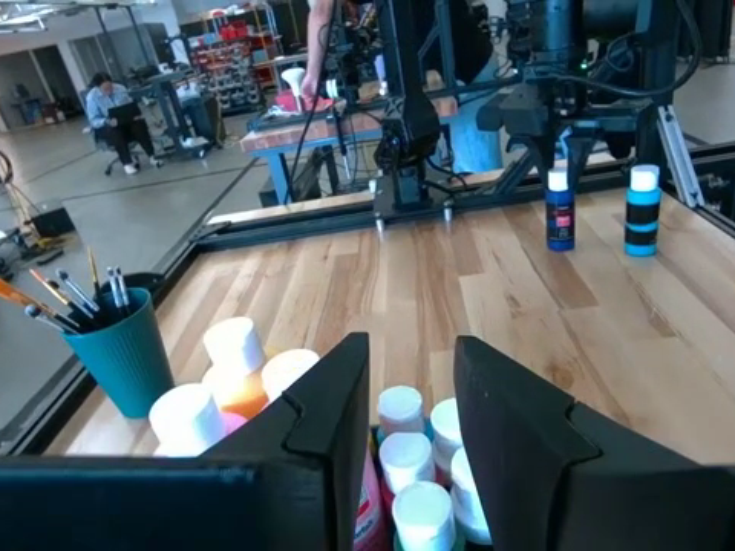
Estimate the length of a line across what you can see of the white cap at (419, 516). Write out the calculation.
True size ≈ 2.5 cm
Opposite edges: (394, 516), (452, 516)
Size in pixels = 452 − 394 = 58 px
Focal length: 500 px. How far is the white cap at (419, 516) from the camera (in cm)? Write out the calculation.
Distance from the camera = focal length × true size / size in pixels = 500 × 2.5 / 58 = 21.6 cm
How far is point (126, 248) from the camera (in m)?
3.184
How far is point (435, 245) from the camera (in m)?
0.694
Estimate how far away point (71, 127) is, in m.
5.144
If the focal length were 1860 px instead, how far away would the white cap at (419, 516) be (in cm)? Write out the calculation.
Distance from the camera = focal length × true size / size in pixels = 1860 × 2.5 / 58 = 80.2 cm
